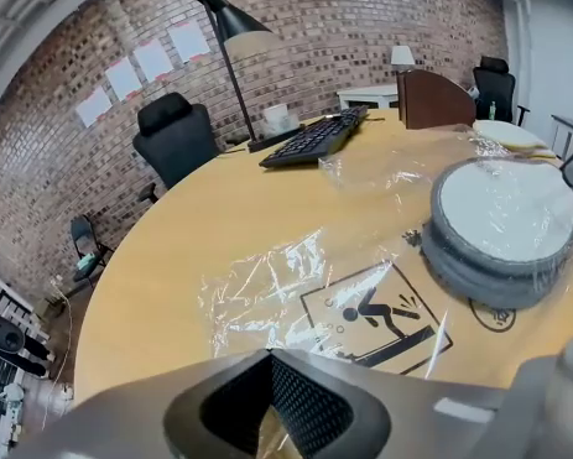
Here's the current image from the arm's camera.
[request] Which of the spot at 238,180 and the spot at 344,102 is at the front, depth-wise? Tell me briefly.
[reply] The spot at 238,180, by the look of it.
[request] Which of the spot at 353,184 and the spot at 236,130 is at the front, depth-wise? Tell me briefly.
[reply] The spot at 353,184, by the look of it.
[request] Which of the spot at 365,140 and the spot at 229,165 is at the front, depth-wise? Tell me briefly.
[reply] The spot at 365,140, by the look of it.
